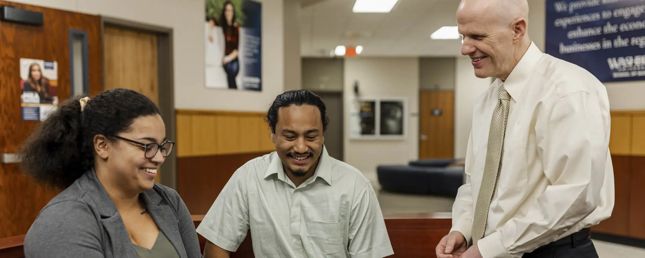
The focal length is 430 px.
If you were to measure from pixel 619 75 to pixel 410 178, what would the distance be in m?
3.29

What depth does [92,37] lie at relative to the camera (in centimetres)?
382

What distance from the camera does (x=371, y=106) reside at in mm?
11141

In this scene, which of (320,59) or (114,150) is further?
(320,59)

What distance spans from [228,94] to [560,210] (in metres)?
4.48

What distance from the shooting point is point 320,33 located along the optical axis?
8688 mm

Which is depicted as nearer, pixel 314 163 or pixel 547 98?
pixel 547 98

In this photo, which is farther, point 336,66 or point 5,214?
point 336,66

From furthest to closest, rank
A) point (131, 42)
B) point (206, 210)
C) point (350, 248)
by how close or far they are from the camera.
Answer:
point (206, 210), point (131, 42), point (350, 248)

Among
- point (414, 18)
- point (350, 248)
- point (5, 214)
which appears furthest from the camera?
point (414, 18)

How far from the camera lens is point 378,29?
8164mm

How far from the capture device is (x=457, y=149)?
10945 mm

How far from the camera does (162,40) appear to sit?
15.0ft

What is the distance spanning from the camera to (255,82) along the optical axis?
551cm

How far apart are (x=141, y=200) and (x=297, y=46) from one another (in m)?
4.93

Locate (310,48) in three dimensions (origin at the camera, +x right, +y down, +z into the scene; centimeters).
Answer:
(-28, -191, 1026)

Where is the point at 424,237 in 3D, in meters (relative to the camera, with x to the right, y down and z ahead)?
(0.49, 0.52, 2.08)

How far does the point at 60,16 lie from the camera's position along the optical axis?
3615 millimetres

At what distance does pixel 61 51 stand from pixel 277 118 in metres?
2.84

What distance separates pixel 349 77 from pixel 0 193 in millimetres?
8711

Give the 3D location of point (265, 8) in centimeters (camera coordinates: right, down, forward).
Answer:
(-74, -157, 564)

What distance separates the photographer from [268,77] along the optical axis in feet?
18.7

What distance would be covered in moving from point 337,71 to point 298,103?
378 inches
